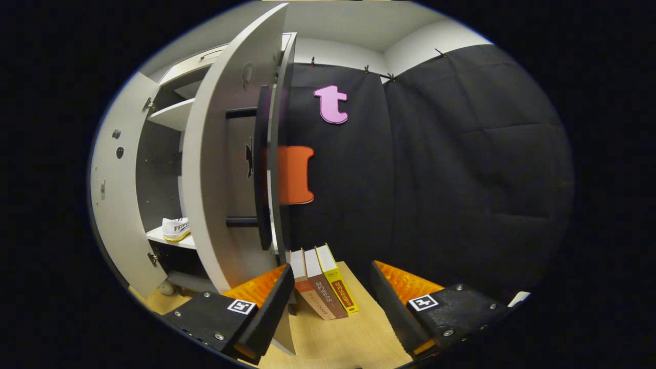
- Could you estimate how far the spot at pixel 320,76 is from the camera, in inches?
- Approx. 32.5 in
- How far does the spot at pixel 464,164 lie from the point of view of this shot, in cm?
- Approx. 57.1 cm
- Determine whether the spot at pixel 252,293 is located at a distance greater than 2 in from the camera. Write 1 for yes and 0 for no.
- 1
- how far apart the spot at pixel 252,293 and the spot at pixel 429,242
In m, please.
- Approx. 0.916 m
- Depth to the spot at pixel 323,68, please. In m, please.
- Approx. 0.825 m
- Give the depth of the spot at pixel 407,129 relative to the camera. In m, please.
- Approx. 0.826 m
